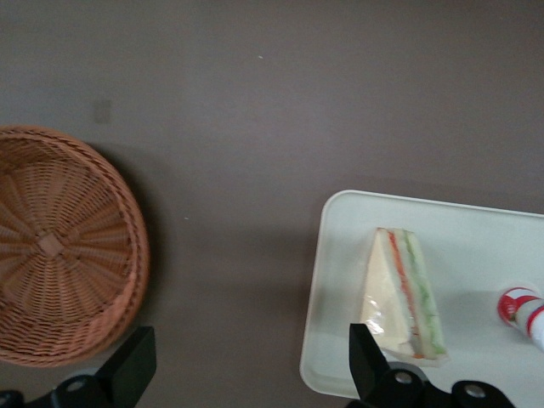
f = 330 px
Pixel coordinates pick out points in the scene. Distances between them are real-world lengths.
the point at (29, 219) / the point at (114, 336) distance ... 194mm
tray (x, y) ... (340, 281)
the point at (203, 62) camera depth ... 408mm
